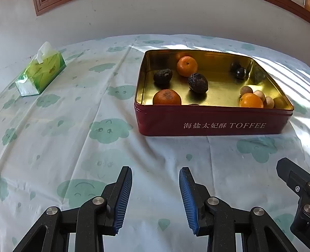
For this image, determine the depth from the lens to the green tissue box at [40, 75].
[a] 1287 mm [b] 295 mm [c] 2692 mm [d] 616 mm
b
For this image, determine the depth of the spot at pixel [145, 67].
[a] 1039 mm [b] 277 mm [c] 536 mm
b
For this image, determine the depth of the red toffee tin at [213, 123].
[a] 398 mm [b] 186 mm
b
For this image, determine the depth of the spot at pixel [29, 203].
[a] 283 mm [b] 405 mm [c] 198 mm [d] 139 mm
d
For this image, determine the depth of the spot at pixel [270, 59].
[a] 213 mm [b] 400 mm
b
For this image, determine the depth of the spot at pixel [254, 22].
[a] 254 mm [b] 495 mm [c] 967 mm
b
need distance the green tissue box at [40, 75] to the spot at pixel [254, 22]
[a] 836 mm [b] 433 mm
a
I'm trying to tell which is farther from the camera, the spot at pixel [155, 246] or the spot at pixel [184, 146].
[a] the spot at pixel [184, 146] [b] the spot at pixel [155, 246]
a
